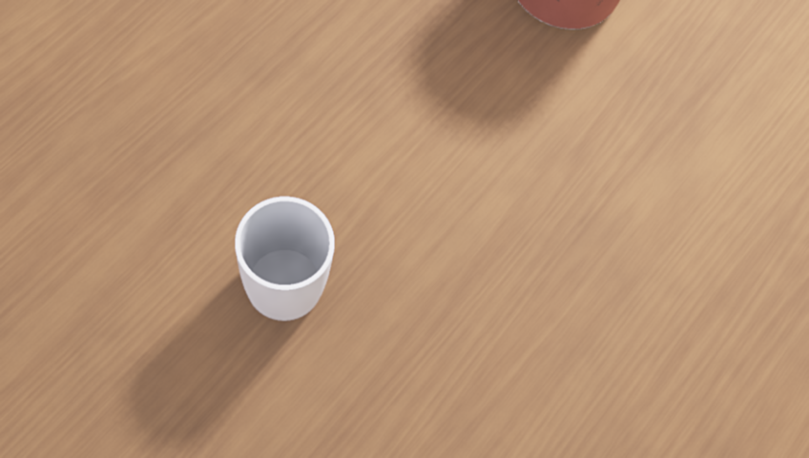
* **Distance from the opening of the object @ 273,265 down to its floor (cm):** 6.7 centimeters
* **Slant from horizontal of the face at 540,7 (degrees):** 90°
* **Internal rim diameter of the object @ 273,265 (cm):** 4.3 centimeters
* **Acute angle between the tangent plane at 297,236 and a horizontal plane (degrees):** 87°
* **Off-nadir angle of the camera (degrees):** 21°
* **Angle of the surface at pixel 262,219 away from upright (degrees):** 1°
